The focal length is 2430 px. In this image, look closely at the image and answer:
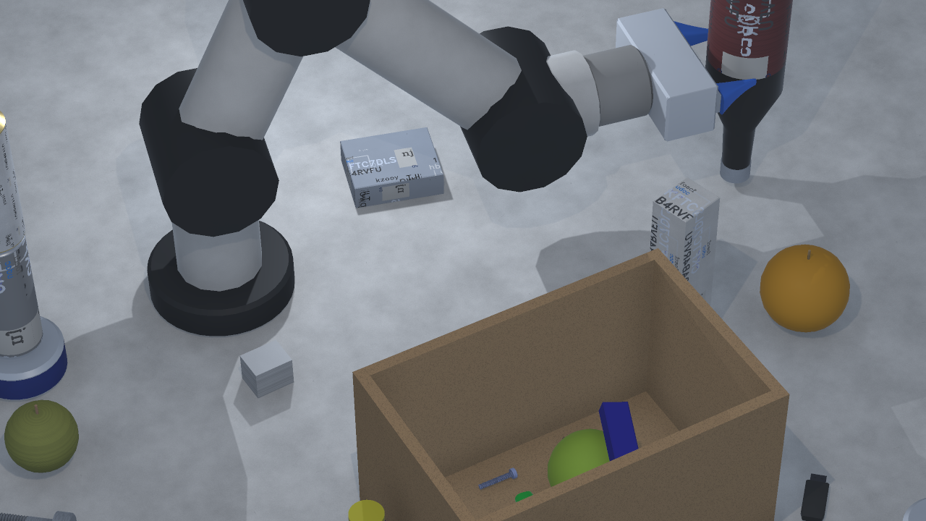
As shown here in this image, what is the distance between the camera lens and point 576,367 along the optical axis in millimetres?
2148

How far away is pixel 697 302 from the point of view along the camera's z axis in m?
2.068

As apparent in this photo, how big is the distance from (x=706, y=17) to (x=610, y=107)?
408 millimetres

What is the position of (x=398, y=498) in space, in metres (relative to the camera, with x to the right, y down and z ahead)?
(-0.054, 0.198, 2.023)

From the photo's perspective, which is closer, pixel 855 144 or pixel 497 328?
pixel 497 328

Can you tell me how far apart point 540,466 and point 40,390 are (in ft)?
1.523

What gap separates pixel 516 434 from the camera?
2.163m

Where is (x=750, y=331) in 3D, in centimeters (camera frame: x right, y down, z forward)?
(27.0, 6.7, 228.1)

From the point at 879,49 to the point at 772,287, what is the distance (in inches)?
17.66

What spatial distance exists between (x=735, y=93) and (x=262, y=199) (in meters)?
0.455

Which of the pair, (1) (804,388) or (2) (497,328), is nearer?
(2) (497,328)

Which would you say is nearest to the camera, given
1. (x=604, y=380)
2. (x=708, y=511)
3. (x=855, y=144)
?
(x=708, y=511)

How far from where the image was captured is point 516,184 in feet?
7.373

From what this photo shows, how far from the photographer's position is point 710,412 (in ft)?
6.935

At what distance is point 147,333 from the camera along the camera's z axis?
2.285 metres

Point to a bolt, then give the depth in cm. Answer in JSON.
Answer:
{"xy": [499, 478], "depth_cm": 214.0}

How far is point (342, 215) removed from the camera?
2400 millimetres

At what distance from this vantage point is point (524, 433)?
216.9cm
